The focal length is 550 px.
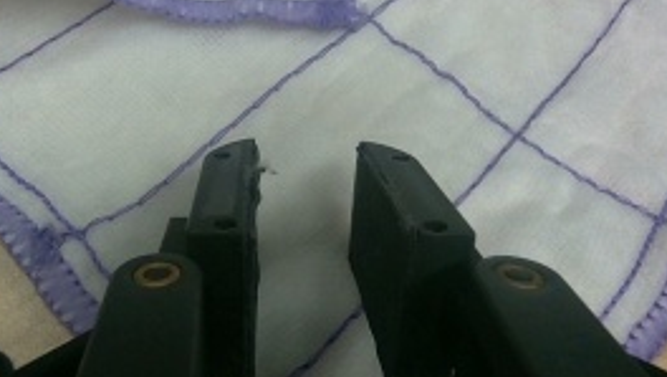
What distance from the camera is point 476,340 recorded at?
6.6 cm

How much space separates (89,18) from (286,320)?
0.280 feet

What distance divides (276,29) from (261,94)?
0.020 m

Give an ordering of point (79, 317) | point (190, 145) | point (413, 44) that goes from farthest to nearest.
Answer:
point (413, 44) > point (190, 145) > point (79, 317)

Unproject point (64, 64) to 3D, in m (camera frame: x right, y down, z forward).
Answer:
(-0.063, -0.029, 0.120)

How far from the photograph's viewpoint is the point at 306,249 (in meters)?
0.113

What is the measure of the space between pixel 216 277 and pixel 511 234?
7.4cm

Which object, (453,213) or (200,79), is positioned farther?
(200,79)

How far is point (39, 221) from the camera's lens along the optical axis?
0.340 ft

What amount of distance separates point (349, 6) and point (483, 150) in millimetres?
50

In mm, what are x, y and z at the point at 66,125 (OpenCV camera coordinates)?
(-59, -14, 113)

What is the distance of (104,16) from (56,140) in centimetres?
3.6

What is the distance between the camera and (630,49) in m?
0.155

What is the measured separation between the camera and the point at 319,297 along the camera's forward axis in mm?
109

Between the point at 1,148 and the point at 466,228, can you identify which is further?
the point at 1,148

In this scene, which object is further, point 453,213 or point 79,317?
point 79,317

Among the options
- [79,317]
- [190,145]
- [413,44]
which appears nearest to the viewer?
[79,317]

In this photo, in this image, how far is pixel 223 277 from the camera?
0.073 m

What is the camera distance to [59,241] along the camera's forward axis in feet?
0.337

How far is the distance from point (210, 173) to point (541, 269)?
0.158ft

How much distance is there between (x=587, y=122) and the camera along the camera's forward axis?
14.1cm

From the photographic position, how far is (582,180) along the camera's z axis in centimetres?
13.4

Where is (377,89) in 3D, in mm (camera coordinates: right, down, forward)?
(10, -24, 134)
